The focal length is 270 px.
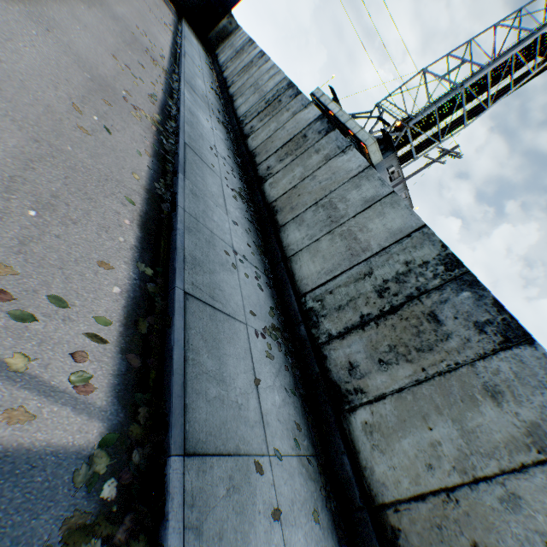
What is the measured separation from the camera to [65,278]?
2.57 m

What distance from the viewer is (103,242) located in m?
3.19

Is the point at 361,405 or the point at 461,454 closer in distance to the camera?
the point at 461,454

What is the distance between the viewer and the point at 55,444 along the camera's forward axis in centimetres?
189

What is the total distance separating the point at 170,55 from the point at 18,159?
12.0 meters

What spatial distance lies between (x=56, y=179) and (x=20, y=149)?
40 centimetres

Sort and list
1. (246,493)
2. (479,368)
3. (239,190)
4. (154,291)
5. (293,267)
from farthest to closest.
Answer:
(239,190)
(293,267)
(479,368)
(154,291)
(246,493)

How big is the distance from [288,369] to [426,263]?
3.13 m

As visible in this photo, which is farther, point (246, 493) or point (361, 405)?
point (361, 405)

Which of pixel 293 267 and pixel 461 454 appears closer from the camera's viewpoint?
pixel 461 454

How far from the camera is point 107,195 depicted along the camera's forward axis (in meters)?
3.66

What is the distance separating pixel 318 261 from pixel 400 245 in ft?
5.78

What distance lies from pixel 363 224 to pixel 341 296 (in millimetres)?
1762

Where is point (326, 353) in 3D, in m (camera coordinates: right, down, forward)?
(1.01, 1.51, 5.16)

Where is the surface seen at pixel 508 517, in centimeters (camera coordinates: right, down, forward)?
(264, 273, 306)

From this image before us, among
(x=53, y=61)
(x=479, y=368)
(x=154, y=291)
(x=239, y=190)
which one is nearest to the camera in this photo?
(x=154, y=291)

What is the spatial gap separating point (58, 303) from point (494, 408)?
16.7ft

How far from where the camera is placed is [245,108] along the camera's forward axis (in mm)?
13422

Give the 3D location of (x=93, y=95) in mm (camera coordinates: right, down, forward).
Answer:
(-3099, -3069, 4711)

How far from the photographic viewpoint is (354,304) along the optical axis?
532cm

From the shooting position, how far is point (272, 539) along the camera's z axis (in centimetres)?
273

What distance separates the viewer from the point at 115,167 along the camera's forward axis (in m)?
4.15

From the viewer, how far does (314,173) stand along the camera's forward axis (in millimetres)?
7969
